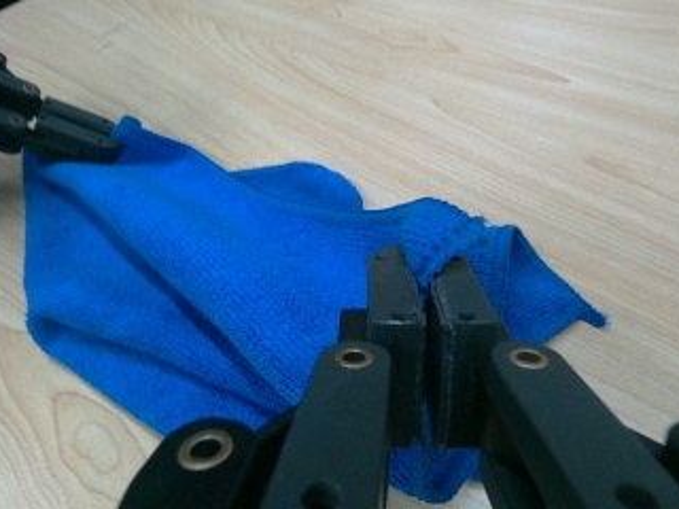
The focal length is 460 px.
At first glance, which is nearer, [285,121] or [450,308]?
[450,308]

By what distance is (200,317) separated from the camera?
0.20m

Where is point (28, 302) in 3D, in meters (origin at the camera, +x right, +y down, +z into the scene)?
(-0.138, 0.021, 0.214)

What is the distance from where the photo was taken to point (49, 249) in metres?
0.24

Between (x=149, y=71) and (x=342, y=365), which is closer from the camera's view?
(x=342, y=365)

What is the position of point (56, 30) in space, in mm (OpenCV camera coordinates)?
(-239, -190, 406)

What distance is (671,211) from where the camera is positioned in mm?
186

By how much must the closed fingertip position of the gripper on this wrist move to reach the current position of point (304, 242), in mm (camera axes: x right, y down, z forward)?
(-31, -11, 86)

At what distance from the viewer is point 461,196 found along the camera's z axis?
0.699 ft

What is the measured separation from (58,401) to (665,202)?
0.872ft

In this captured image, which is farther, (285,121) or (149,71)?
(149,71)

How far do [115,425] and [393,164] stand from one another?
0.547 feet

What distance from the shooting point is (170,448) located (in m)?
0.06

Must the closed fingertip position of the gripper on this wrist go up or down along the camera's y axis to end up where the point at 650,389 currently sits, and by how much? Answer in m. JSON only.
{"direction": "down", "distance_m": 0.039}

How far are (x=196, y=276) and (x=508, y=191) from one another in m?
0.14

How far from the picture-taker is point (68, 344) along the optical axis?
0.671 feet

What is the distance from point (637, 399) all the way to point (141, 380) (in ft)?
0.60

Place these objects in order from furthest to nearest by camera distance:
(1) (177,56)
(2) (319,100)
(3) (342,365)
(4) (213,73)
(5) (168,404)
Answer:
(1) (177,56) → (4) (213,73) → (2) (319,100) → (5) (168,404) → (3) (342,365)

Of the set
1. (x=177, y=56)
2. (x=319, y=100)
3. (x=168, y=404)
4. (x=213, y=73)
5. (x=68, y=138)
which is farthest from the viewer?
(x=177, y=56)

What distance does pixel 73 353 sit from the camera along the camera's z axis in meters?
0.20

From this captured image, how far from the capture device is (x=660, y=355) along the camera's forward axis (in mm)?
153

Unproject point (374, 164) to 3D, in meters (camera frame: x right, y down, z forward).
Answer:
(0.018, -0.046, 0.237)

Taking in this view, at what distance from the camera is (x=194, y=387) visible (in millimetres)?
182

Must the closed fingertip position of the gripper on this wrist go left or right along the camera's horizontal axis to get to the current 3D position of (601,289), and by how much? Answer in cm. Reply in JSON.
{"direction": "right", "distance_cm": 8.5}

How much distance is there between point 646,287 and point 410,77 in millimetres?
177

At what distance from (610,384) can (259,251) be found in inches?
5.55

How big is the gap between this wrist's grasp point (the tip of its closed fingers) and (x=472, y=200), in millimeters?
113
